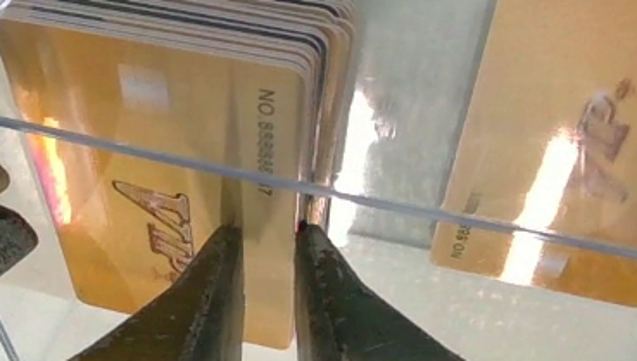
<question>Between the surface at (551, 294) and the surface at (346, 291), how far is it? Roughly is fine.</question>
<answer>113 millimeters</answer>
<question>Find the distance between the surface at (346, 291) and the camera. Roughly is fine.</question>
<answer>106 millimeters</answer>
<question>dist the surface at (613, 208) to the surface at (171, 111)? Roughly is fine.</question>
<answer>101 millimeters</answer>
